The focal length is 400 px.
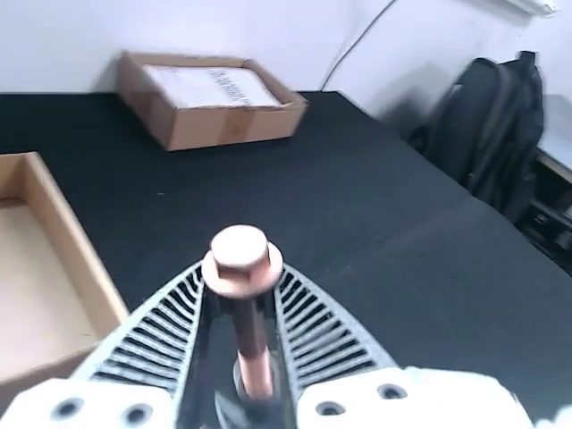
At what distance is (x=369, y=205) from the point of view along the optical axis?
0.54 m

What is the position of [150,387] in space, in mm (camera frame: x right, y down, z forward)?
(-26, 34, 79)

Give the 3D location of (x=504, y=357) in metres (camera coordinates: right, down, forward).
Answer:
(0.201, 0.135, 0.375)

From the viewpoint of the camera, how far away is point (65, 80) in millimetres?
545

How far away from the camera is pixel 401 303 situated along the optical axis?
398mm

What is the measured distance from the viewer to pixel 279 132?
62.8 centimetres

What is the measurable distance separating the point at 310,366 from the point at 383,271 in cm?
35.7

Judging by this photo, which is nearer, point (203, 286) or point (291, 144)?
point (203, 286)

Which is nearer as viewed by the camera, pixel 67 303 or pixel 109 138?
pixel 67 303

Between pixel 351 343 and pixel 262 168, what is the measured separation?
46.0cm

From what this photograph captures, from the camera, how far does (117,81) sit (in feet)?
1.94

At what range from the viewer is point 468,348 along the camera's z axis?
0.37 meters

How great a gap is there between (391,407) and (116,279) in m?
0.31

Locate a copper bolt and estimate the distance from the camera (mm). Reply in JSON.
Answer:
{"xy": [242, 295], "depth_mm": 110}

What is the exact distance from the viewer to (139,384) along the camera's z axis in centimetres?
8.3

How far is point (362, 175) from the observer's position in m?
0.60

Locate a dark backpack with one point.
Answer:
(500, 134)

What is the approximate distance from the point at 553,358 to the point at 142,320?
42.8cm

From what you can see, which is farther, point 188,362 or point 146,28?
point 146,28
